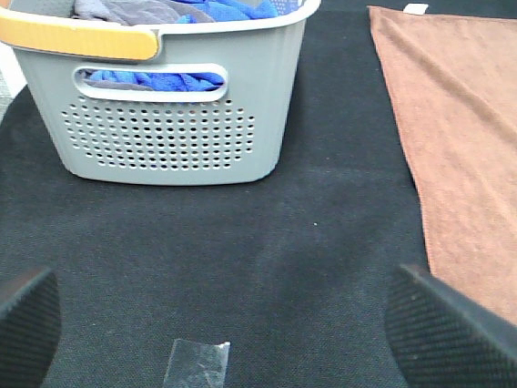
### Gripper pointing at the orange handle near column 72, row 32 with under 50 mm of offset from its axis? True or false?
false

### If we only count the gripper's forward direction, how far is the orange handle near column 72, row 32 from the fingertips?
9.9 in

